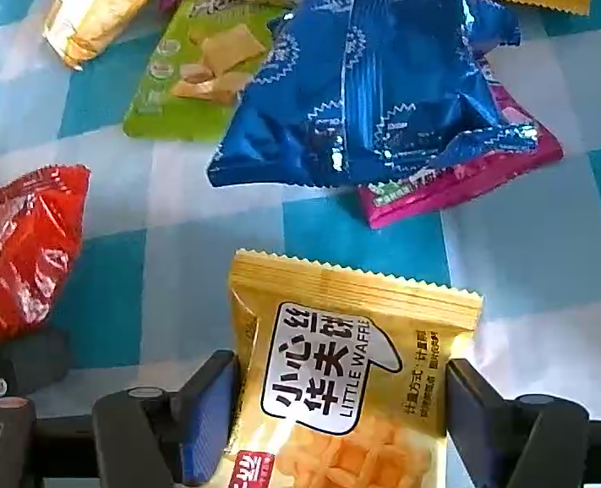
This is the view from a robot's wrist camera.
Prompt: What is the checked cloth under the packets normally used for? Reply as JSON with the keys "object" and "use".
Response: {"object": "checked cloth", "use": "covering a table"}

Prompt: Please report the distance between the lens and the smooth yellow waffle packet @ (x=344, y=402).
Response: 13.1 cm

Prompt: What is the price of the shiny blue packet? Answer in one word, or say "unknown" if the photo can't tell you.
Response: Unknown

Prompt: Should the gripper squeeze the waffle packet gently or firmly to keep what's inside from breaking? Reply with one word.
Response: Gently

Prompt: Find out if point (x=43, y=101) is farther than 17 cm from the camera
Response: yes

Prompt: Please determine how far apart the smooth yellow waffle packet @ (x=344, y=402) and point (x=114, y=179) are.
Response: 16.9 cm

